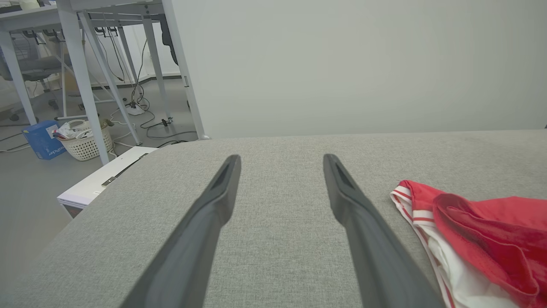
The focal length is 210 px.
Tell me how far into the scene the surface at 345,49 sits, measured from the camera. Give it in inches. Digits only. 22.4
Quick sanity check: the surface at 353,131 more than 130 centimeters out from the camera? No
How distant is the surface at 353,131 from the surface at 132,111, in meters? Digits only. 1.966
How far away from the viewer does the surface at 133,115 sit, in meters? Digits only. 1.805
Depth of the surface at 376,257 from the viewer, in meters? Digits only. 0.059
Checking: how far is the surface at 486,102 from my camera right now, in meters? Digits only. 0.593
